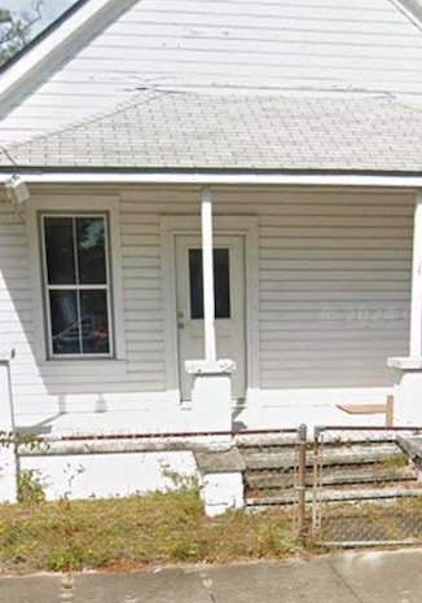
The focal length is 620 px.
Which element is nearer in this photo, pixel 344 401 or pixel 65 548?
pixel 65 548

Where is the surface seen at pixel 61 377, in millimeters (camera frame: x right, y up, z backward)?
(-1879, -974, -7804)

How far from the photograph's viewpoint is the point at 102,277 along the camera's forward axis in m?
7.95

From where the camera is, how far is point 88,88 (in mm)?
8211

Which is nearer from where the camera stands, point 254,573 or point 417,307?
point 254,573

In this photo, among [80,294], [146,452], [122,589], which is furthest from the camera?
[80,294]

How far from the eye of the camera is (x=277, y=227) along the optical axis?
819 cm

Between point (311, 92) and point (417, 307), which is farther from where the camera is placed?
point (311, 92)

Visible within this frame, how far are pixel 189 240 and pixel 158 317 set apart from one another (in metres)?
1.07

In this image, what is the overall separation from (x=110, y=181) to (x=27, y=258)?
1.93m

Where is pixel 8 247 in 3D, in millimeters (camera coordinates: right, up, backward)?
(-2471, 626, -7801)

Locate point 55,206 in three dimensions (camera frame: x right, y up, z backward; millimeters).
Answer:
(-1878, 1119, -7747)

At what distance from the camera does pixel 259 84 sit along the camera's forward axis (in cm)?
851

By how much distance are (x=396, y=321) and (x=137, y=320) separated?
3.54 meters

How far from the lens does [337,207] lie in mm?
8260

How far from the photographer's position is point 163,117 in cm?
778

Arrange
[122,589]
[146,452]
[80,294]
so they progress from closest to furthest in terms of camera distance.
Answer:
[122,589] → [146,452] → [80,294]

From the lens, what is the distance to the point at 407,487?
579 cm

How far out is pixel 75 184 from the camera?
664cm

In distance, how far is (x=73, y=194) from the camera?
25.3 ft

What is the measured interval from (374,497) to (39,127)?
5.94 m

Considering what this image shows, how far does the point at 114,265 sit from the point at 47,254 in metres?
0.84

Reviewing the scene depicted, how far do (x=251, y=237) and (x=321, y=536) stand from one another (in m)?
4.29
